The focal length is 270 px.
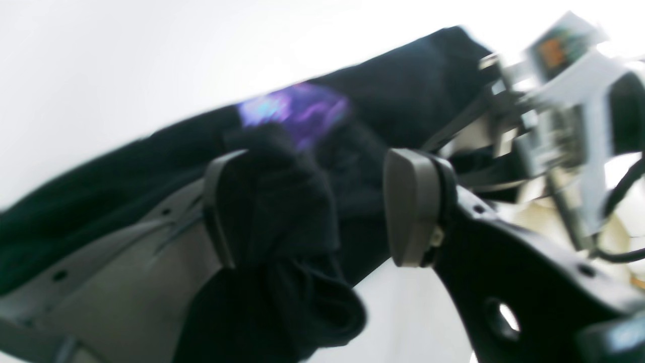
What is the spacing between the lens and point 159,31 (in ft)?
0.631

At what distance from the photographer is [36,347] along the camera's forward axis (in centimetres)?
4.2

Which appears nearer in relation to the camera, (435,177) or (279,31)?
(435,177)

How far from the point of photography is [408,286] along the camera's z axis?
9.34 inches

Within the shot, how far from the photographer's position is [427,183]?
79 millimetres

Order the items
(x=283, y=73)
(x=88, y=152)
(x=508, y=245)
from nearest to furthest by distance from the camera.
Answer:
(x=508, y=245), (x=88, y=152), (x=283, y=73)

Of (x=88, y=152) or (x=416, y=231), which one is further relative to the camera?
(x=88, y=152)

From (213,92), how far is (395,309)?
0.225 meters

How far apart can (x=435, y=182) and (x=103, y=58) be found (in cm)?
21.8

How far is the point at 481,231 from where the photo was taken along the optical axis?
69 millimetres

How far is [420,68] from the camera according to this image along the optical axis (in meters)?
0.269

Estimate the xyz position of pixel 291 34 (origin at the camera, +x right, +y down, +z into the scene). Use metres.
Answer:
(-0.031, -0.129, 0.234)

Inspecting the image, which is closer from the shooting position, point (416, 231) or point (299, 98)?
point (416, 231)

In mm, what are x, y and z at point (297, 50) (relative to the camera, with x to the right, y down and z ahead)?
(-26, -114, 233)

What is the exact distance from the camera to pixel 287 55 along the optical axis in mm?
229

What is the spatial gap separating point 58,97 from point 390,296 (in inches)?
10.63

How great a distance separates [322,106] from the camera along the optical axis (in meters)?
0.226

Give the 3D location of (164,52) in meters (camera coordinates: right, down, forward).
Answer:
(-0.115, -0.093, 0.191)

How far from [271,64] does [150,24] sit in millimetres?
87

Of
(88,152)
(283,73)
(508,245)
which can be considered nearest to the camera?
(508,245)

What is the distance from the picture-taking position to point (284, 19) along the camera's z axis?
0.767ft

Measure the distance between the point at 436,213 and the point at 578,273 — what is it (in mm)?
33

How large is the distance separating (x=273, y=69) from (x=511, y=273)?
0.702ft
